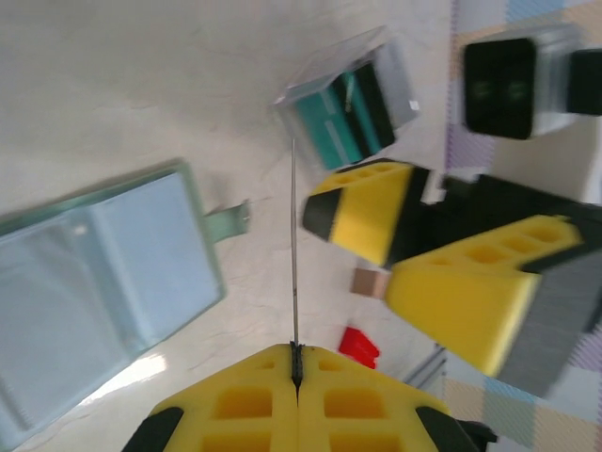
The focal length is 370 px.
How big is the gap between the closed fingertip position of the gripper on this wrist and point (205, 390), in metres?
0.031

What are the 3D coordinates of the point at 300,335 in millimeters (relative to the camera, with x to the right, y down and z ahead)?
(5, 106, 363)

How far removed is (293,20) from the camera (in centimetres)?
32.5

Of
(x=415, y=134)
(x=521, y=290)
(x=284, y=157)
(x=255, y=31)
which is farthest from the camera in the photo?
(x=415, y=134)

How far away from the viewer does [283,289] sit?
33.8 cm

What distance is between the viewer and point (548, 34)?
0.443ft

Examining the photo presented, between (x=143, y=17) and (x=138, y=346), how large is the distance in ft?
0.645

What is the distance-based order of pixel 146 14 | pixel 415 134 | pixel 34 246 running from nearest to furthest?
pixel 34 246
pixel 146 14
pixel 415 134

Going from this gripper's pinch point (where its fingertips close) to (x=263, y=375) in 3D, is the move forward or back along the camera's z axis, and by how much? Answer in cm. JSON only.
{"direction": "back", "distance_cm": 1.9}

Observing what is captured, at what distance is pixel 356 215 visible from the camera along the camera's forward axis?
0.615 ft

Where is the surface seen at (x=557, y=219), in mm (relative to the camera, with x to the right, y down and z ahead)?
(89, -2, 124)

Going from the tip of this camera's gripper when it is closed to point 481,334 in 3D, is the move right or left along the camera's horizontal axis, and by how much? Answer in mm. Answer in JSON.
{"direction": "right", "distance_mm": 53}

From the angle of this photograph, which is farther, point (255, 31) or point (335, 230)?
point (255, 31)

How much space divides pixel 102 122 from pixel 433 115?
1.808ft

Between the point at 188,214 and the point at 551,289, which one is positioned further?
the point at 188,214

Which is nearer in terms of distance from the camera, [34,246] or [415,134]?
[34,246]

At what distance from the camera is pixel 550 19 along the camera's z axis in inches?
25.07

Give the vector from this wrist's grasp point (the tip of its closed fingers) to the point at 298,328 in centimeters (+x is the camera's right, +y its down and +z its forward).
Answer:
(0.2, 6.3, 26.6)

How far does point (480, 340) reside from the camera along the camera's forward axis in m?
0.106

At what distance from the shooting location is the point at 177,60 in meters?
0.238

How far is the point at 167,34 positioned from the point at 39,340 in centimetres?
19.0

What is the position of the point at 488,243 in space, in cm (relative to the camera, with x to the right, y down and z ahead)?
(6.1, 0.5, 11.7)

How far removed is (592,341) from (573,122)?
0.628 metres

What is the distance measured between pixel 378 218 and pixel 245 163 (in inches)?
5.37

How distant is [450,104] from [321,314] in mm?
511

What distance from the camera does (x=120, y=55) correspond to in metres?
0.210

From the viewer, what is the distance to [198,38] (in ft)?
0.818
